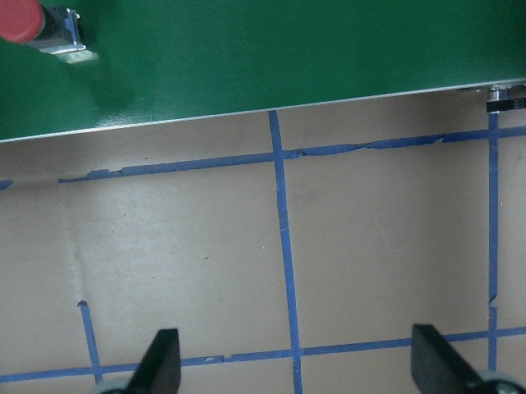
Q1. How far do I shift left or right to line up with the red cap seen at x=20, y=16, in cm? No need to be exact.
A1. Left by 19cm

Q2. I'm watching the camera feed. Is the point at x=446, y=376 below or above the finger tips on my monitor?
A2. Below

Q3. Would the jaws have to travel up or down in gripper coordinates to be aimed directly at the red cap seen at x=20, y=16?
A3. Up

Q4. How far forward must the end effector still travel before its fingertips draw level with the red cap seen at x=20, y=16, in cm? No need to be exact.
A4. Approx. 13cm

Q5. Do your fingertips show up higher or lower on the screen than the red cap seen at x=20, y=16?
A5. Lower

